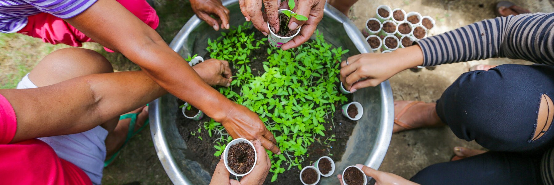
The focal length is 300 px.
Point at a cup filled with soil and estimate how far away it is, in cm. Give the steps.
Pixel: (282, 30)
Endpoints: (275, 47), (290, 10)
Apparent span = sqrt((290 - 275)^2 + (47 - 10)^2) = 40 px
True span ≈ 6.8 cm
Distance from the camera = focal length * true span / apparent span = 300 * 6.8 / 40 = 51.0 cm
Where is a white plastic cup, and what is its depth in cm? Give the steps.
Pixel: (278, 38)
Endpoints: (272, 45), (293, 12)
Apparent span = sqrt((293 - 272)^2 + (45 - 12)^2) = 39 px
True span ≈ 6.8 cm
Distance from the camera = focal length * true span / apparent span = 300 * 6.8 / 39 = 52.3 cm
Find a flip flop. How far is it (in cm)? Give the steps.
Pixel: (128, 134)
Endpoints: (105, 166), (146, 105)
Apparent span = sqrt((146 - 105)^2 + (166 - 105)^2) = 73 px
True span ≈ 20.0 cm
Distance from the camera = focal length * true span / apparent span = 300 * 20.0 / 73 = 82.2 cm
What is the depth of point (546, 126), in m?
0.513
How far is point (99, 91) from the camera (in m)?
0.531
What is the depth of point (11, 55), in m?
0.858
